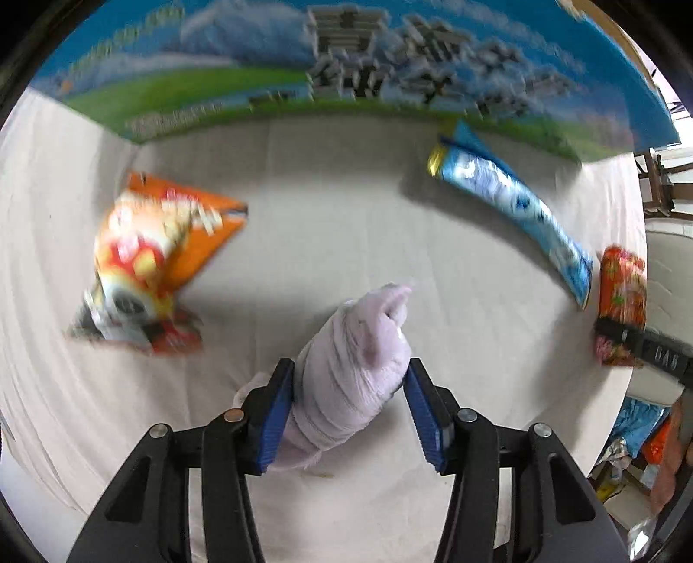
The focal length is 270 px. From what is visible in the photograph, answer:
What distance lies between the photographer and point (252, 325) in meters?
0.121

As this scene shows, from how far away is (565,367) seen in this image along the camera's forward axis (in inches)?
5.46

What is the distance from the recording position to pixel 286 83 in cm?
9.6

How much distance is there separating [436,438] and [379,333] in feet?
0.143

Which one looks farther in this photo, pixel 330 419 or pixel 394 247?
pixel 394 247

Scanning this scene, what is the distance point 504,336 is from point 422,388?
7.3 centimetres

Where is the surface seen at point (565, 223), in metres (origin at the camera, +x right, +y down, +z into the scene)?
(0.150, -0.048, 0.133)

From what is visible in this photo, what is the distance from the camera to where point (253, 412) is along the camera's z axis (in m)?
0.074

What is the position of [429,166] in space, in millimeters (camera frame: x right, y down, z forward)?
(41, -63, 118)

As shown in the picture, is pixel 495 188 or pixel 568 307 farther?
pixel 568 307

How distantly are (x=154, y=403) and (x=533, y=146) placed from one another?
0.953 ft

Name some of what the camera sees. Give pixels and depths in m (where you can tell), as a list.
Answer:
- rolled pale lilac cloth [355, 372]: 0.095 m
- orange snack bag [151, 259]
- blue snack bag [511, 203]: 0.117 m

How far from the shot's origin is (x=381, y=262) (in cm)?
12.4

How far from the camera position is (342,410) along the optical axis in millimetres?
92

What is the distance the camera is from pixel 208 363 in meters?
0.119

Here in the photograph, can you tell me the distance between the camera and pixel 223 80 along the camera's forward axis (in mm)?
85

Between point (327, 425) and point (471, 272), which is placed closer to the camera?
point (327, 425)

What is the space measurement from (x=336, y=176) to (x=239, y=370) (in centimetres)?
10.6
